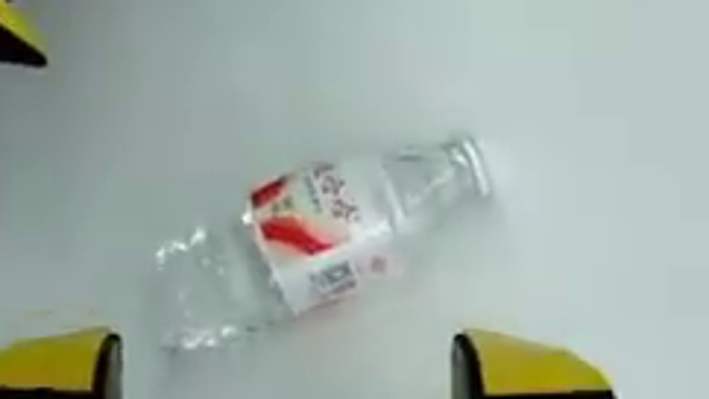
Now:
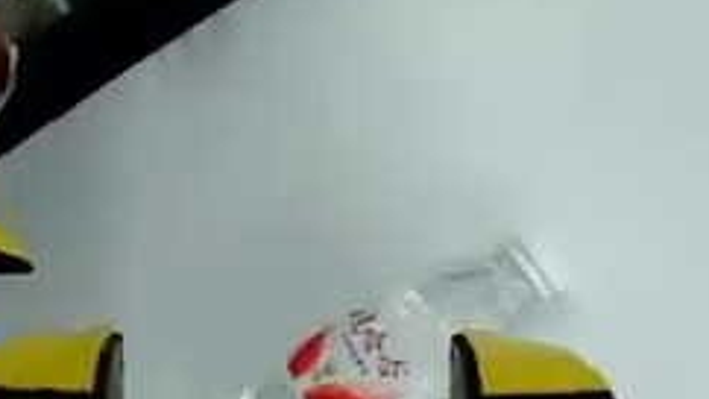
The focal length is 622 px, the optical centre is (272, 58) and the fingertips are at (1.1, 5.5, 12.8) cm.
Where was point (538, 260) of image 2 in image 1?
[483, 156]
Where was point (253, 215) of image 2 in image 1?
[229, 87]
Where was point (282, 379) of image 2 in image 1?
[239, 218]
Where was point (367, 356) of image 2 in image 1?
[324, 197]
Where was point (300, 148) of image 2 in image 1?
[283, 40]
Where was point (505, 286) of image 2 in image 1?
[448, 169]
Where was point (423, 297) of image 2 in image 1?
[380, 163]
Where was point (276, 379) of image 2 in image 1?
[232, 221]
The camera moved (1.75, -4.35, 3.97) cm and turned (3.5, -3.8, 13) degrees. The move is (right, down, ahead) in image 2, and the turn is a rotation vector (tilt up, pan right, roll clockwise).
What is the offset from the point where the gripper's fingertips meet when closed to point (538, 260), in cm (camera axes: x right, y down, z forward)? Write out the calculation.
Match in image 1: (483, 156)
Lens distortion: too large to triangulate
Estimated depth ~ 24.8 cm
Right of the camera ~ 11.8 cm
Down from the camera ~ 9.0 cm
From the fingertips = (right, down, depth) - fingertips = (11.8, 9.0, 24.8) - (1.1, 5.5, 12.8) = (10.7, 3.5, 12.0) cm
Would closing now pinch that exact spot? no
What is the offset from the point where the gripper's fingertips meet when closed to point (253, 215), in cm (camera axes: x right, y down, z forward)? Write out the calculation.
Match in image 1: (229, 87)
Lens distortion: small
Corrected for the turn = (229, 87) rotated by (-3.5, 3.8, -13) degrees = (282, 129)
Disparity in y = 129 - 215 = -86 px
Pixels from centre = 129 - 58 = 71 px
Depth = (focal length * move down - pixels from centre * move ahead) / disparity = (622 * (-4.35) - 71 * 3.97) / (-86) = (-2705.7 - 281.87) / (-86) = -2987.57 / (-86) = 34.7 cm
Right of the camera ~ -1.1 cm
Down from the camera ~ 9.0 cm
From the fingertips = (right, down, depth) - fingertips = (-1.1, 9.0, 34.7) - (1.1, 5.5, 12.8) = (-2.2, 3.5, 21.9) cm
Would closing now pinch that exact spot? no
